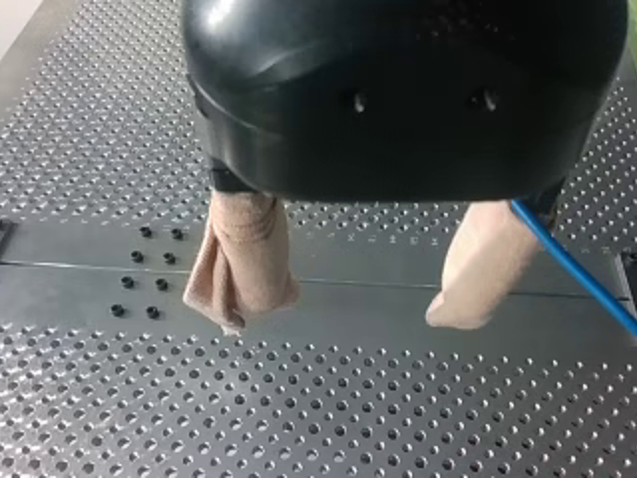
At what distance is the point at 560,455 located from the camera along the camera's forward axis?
1.437 ft

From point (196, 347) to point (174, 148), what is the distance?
254 millimetres

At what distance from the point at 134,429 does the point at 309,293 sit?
0.587 ft

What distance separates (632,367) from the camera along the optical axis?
48.4cm

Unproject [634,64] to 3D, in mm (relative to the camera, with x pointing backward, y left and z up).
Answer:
(-759, -396, 219)

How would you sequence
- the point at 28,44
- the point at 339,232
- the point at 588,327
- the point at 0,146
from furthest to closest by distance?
the point at 28,44 > the point at 0,146 > the point at 339,232 > the point at 588,327

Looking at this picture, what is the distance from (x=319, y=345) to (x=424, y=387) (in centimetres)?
9.2

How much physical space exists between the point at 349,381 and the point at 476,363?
10.5 cm

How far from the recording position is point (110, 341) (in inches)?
19.93

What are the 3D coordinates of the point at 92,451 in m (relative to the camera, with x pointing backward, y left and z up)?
(-0.444, 0.165, -0.155)

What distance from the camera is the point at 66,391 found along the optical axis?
47.7 centimetres

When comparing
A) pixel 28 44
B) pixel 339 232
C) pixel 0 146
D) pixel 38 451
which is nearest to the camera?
pixel 38 451

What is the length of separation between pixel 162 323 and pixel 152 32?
0.461 meters

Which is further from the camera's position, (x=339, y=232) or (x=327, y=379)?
(x=339, y=232)

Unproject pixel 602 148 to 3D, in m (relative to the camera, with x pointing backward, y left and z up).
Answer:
(-0.656, -0.309, 0.099)

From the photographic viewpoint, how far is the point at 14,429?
1.501 ft

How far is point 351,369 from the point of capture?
48.4cm

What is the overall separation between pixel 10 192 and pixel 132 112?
0.160 metres

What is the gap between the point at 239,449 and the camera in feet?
1.452

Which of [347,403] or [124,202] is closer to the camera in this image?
[347,403]

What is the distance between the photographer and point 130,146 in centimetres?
66.5

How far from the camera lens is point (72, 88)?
73.4 centimetres
